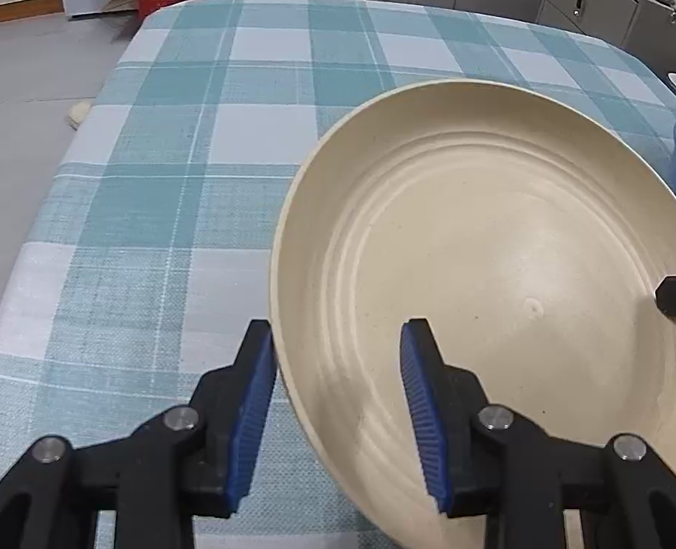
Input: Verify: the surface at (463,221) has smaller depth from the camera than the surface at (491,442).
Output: no
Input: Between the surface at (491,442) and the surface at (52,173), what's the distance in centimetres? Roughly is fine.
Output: A string stretched from the surface at (491,442) to the surface at (52,173) would measure 110 cm.
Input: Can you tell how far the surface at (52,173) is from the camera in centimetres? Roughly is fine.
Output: The surface at (52,173) is at a depth of 88 cm.
